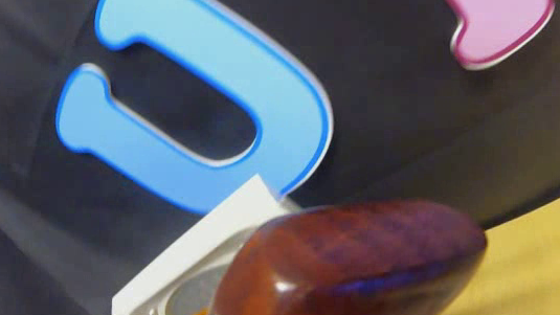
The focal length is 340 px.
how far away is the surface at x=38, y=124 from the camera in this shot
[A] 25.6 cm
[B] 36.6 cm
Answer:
B
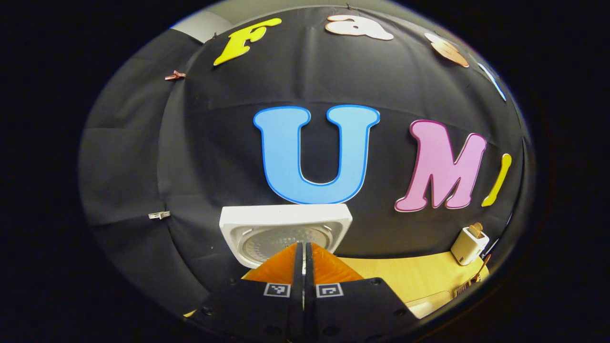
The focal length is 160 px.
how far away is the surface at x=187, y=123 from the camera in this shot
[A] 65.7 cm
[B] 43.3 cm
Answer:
B
